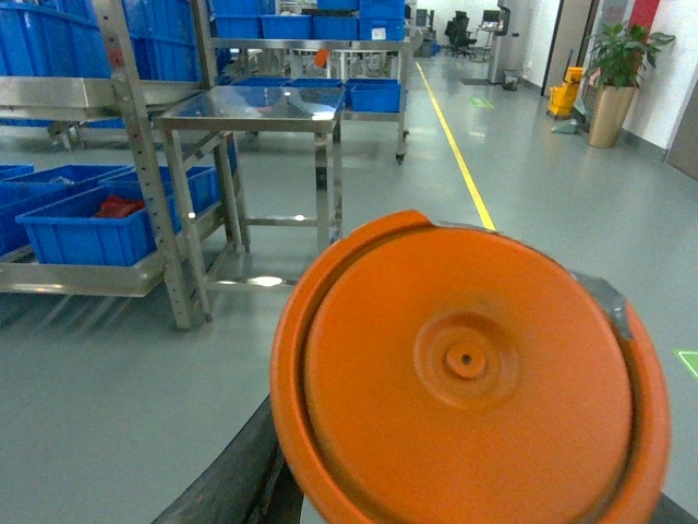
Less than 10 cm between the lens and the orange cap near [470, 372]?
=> yep
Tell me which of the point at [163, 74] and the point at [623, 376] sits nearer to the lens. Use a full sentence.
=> In the comparison between the point at [163, 74] and the point at [623, 376], the closer to the camera is the point at [623, 376].
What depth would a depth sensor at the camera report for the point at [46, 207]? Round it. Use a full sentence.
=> The point at [46, 207] appears at a camera distance of 143 cm.
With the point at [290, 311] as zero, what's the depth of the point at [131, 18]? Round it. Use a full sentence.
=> The additional distance from the camera to the point at [131, 18], beyond the point at [290, 311], is 137 cm.
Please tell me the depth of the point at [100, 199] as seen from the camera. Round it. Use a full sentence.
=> The distance between the lens and the point at [100, 199] is 171 cm.
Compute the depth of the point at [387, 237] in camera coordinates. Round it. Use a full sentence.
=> Looking through the camera, the point at [387, 237] is about 7 cm away.
